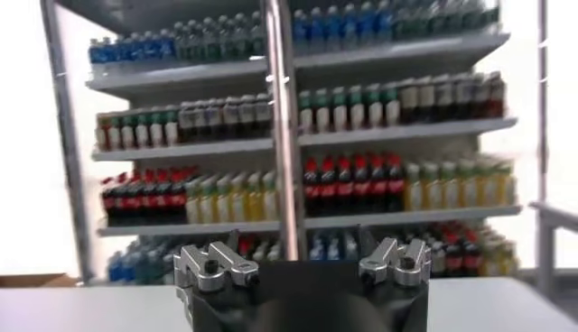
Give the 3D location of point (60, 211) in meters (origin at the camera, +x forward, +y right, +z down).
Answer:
(2.105, -1.646, 0.298)

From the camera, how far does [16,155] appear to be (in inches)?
82.62

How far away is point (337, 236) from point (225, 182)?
0.594 metres

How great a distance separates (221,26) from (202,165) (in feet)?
2.324

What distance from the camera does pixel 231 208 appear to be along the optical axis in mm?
1334

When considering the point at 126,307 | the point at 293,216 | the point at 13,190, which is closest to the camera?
the point at 126,307

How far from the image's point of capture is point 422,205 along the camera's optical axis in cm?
125.2

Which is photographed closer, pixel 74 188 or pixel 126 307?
pixel 126 307

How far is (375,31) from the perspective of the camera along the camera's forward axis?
125.4 centimetres

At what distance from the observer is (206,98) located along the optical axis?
160.6 cm

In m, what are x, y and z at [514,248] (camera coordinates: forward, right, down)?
(1.212, 0.906, 0.322)

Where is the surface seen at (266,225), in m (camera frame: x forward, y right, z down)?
(1.293, -0.110, 0.243)

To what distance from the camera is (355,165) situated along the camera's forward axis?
1.292 metres

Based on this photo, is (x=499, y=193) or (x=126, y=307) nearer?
(x=126, y=307)

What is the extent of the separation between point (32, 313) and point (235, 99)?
3.226 ft

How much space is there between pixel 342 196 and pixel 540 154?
74.8 cm

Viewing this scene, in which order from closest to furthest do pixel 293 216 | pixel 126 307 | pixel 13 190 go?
pixel 126 307 < pixel 293 216 < pixel 13 190

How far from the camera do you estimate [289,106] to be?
1.219m

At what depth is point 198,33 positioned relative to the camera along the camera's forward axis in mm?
1327

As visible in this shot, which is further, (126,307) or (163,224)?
(163,224)

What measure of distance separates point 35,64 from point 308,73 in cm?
191.1

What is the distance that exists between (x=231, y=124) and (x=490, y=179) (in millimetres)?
1104

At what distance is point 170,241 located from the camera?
1546mm
